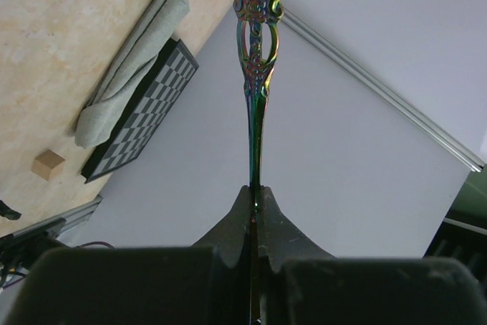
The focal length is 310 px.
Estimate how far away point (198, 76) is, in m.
0.89
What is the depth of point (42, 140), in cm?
37.6
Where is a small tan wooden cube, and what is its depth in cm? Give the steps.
Pixel: (47, 166)
Edge pixels: (40, 177), (55, 153)
Size in pixels = √((55 - 40)² + (177 - 153)²) = 28 px
Actual size ≈ 3.5 cm
Distance = focal length · actual size / size in pixels = 310 · 3.5 / 28 = 38.8 cm
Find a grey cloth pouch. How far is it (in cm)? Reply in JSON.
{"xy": [167, 9], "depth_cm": 40.9}
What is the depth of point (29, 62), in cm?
27.3
